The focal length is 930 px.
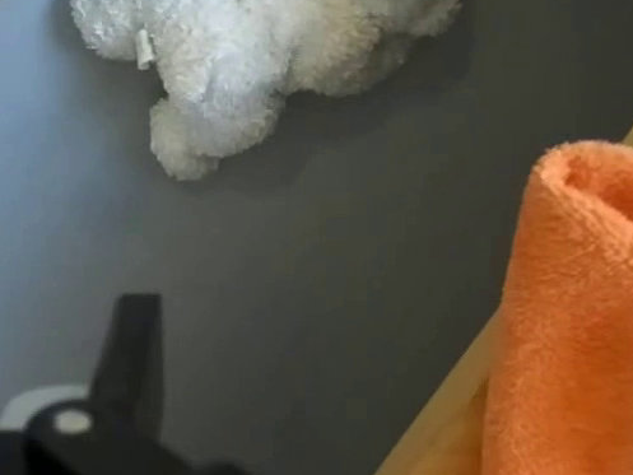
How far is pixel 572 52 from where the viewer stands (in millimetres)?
516

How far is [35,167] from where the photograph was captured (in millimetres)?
520

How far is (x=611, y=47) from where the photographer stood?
516 mm

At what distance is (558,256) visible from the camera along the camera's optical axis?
25.6 cm

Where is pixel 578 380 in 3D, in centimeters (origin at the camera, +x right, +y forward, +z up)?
(7.2, 26.8, -4.0)

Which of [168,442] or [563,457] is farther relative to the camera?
[168,442]

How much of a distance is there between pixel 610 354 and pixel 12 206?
373 millimetres

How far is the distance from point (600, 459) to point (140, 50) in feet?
0.941

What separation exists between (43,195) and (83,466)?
1.456 feet

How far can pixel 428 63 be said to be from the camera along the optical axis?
511mm

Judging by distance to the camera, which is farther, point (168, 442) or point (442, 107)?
point (168, 442)

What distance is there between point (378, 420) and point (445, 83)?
21.5cm

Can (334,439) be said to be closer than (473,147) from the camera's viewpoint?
No

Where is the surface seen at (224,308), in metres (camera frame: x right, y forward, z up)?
(-0.055, 0.557, -0.043)

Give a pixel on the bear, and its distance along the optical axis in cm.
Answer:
[289, 14], 43.0 cm

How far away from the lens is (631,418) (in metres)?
0.264

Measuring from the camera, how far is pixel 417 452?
0.314 meters

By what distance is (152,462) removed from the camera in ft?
0.341
